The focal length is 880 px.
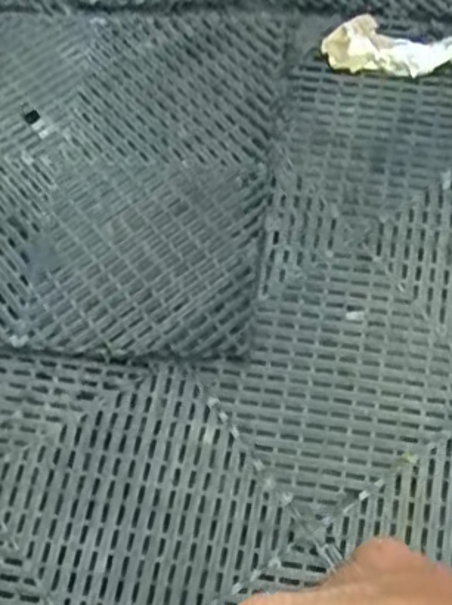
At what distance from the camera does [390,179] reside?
0.85m

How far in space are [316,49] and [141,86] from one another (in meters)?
0.18

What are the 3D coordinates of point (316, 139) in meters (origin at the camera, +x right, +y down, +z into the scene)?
(0.090, -0.159, 0.873)

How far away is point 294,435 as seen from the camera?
75.0 cm

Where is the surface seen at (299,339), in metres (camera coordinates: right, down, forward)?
(0.066, 0.033, 0.787)

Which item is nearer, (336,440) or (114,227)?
(336,440)

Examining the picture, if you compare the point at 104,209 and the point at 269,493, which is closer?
the point at 269,493

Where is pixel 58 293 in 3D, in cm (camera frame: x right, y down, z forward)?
(-14.9, -0.7, 80.4)

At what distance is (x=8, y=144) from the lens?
0.90m

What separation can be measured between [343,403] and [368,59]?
370 mm

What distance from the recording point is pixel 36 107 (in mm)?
917

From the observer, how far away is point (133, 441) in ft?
2.48

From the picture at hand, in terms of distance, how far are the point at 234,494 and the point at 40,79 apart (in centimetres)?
47.9

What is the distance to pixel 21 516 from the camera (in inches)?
28.64

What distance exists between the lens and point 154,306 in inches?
31.00

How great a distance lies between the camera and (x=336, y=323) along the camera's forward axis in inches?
31.17

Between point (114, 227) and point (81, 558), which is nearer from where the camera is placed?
point (81, 558)

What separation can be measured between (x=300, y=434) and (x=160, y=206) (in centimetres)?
25.5

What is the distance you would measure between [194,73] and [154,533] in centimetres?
46.7

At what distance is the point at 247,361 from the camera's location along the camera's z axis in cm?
77.5

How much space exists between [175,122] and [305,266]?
19.7 centimetres
